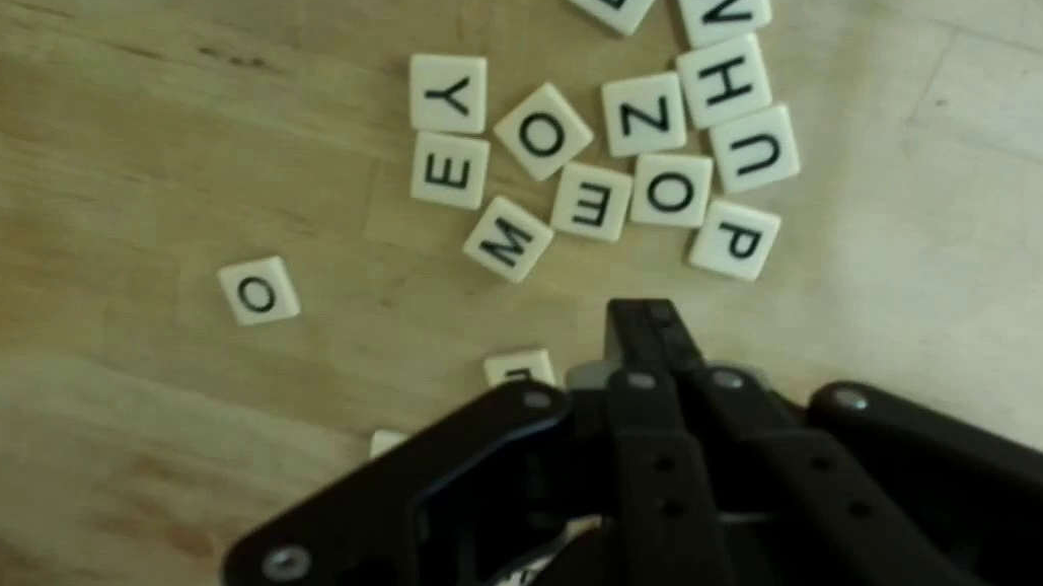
width of the letter tile - 0.019 metres
true distance the wooden tabletop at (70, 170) to the letter tile at (640, 116) - 0.158 metres
